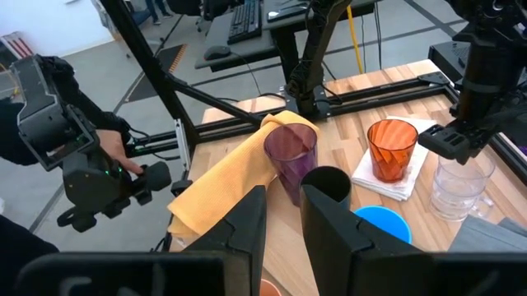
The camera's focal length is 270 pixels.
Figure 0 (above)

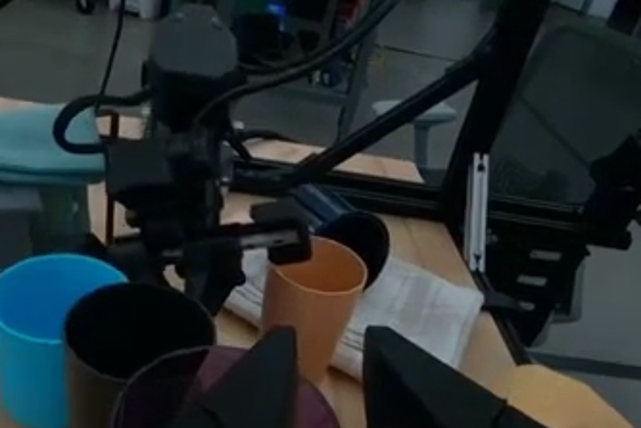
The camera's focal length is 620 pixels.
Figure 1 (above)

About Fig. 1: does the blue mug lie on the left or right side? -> left
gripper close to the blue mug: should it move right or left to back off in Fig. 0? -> left
